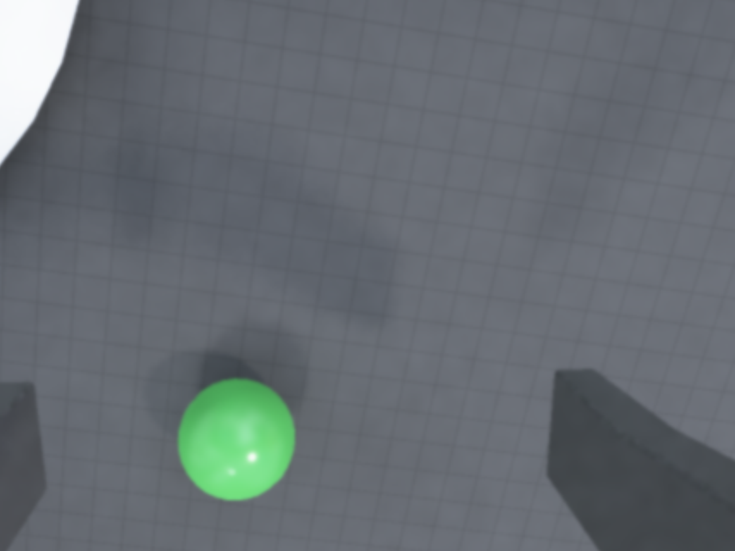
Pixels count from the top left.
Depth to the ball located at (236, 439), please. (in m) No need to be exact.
0.15m or so.
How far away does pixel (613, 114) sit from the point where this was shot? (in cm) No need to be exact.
I'd say 16cm.
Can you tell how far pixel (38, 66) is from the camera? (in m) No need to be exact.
Looks like 0.13m.
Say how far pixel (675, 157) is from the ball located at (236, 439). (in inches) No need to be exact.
Approximately 5in.
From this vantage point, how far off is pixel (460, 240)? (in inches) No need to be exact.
Roughly 7in.
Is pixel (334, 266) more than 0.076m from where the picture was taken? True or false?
True
